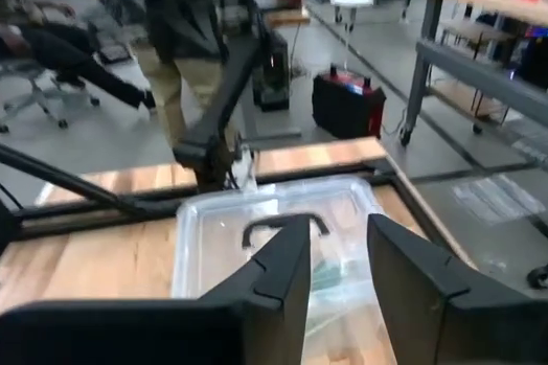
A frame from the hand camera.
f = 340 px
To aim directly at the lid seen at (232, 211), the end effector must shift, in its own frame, down.
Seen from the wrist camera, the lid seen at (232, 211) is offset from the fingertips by 11 centimeters left.
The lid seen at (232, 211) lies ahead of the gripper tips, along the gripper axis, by 33 centimeters.
